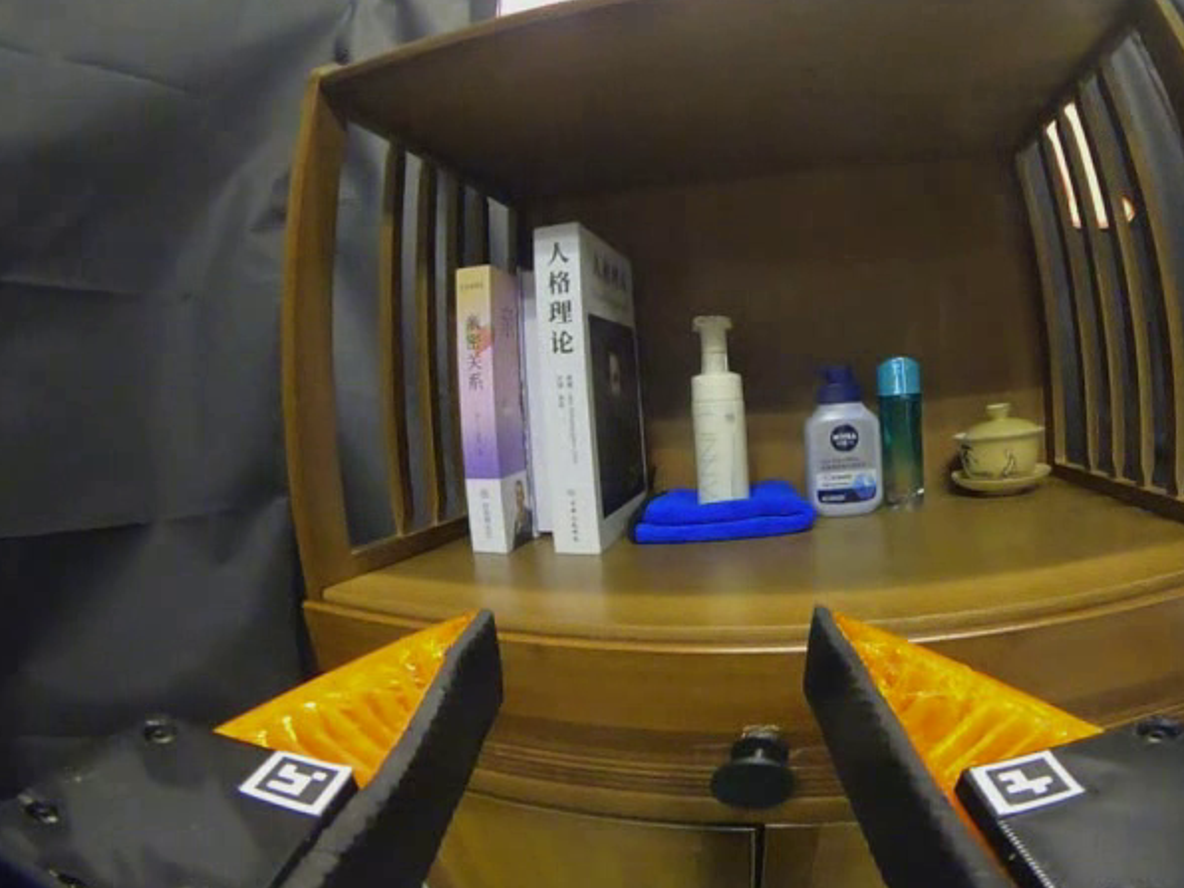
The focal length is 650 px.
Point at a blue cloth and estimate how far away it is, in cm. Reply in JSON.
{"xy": [773, 513], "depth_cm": 41.2}
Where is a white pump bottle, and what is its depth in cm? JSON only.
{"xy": [720, 384], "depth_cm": 44.0}
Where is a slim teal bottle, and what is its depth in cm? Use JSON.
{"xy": [896, 374], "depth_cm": 45.3}
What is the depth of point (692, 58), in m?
0.38
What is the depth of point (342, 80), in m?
0.36
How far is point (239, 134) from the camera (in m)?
0.79
